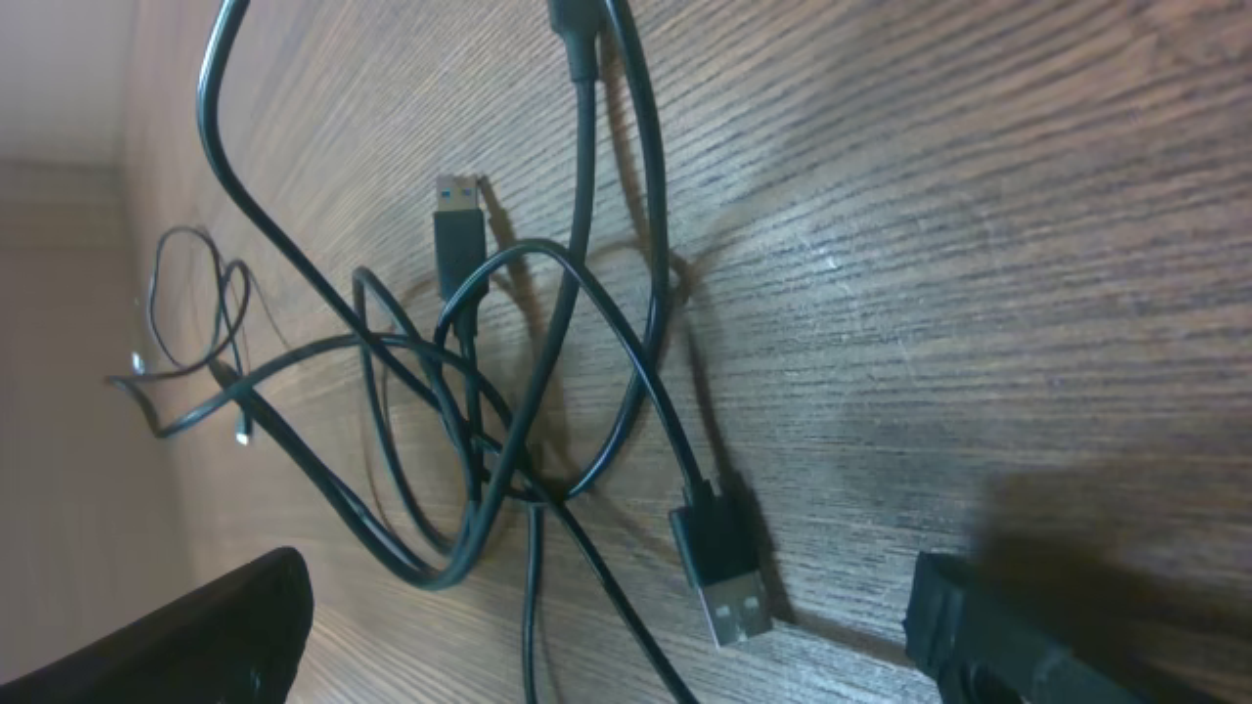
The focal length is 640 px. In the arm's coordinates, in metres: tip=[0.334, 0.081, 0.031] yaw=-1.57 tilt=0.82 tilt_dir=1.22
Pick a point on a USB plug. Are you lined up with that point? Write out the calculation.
USB plug: at (711, 521)
Where the gripper would land, going straight down: (778, 502)
Gap right in the picture ~ -0.012 m
Gap up in the picture ~ -0.007 m
Picture right, in the arm's axes = (cos(yaw), sin(yaw)) = (cos(-1.57), sin(-1.57)) = (0.001, -1.000)
Picture up, in the arm's axes = (-sin(yaw), cos(yaw)) = (1.000, 0.001)
Move = gap right * picture right + gap up * picture up = -0.012 * (0.001, -1.000) + (-0.007) * (1.000, 0.001) = (-0.007, 0.012) m
Target = tip + move = (0.334, 0.081) + (-0.007, 0.012) = (0.327, 0.093) m
Distance to move = sqrt((-0.007)**2 + 0.012**2) = 0.014 m
Lined up (within 0.02 m)? 0.014 < 0.02, so yes
